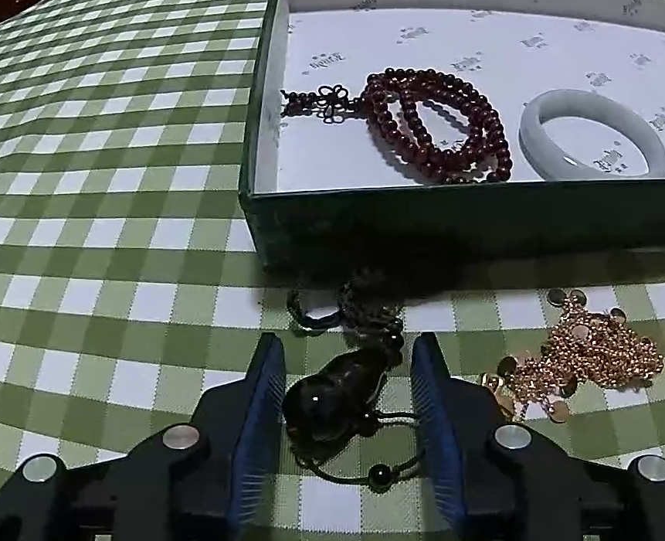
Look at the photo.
Judging by eye, the point at (x=281, y=199) is 4.8 inches from the camera.
Along the camera's viewing axis, the point at (x=651, y=223) is 5.4 inches out.
For the green tray at (x=542, y=238) versus the point at (x=185, y=172), the deeper object is the point at (x=185, y=172).
In terms of distance to the camera, between the point at (x=311, y=73) and the point at (x=469, y=130) the larger belongs to the point at (x=311, y=73).
The segment joining the point at (x=281, y=199) and the green tray at (x=542, y=238) has a length of 3.3 inches.
Of the pair the point at (x=537, y=230) and the point at (x=279, y=113), the one farther out is the point at (x=279, y=113).
